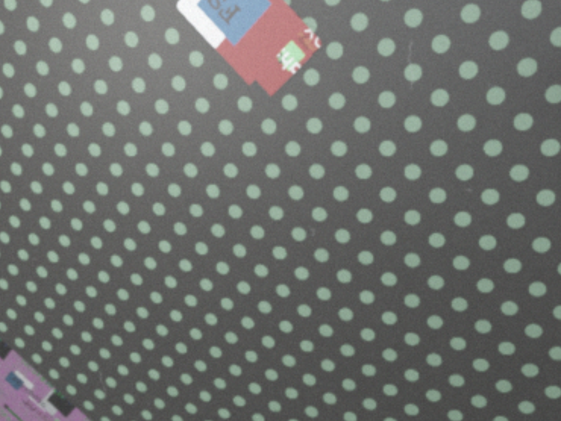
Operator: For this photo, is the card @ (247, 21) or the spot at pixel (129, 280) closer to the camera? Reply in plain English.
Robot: Of the two, the card @ (247, 21) and the spot at pixel (129, 280), the one nearest the camera is the card @ (247, 21).
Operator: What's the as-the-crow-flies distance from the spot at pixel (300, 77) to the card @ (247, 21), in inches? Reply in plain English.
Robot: The direct distance between the spot at pixel (300, 77) and the card @ (247, 21) works out to 1.9 in.
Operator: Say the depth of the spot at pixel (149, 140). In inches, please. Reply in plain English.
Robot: Measured from the camera, the spot at pixel (149, 140) is 16.4 in away.
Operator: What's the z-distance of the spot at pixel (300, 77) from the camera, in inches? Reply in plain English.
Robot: The estimated depth of the spot at pixel (300, 77) from the camera is 14.5 in.
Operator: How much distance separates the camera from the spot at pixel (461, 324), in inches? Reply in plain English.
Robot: The distance between the lens and the spot at pixel (461, 324) is 15.8 in.
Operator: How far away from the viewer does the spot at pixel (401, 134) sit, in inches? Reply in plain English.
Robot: From the viewpoint of this photo, the spot at pixel (401, 134) is 14.3 in away.
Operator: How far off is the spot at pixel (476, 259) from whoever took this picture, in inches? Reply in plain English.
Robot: The camera is separated from the spot at pixel (476, 259) by 15.0 in.
